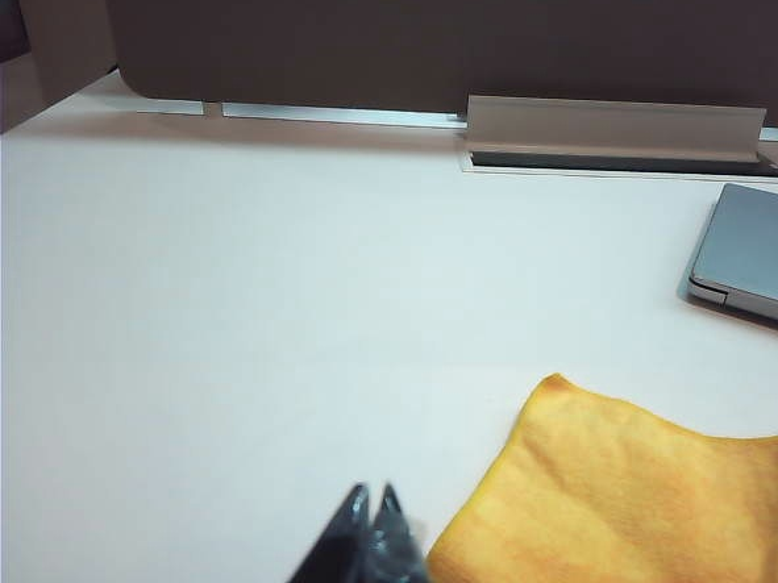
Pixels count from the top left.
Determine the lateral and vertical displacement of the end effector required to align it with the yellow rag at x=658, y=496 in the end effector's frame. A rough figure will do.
right: 4 inches / down: 5 inches
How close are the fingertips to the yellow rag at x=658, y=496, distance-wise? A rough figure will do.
8 inches
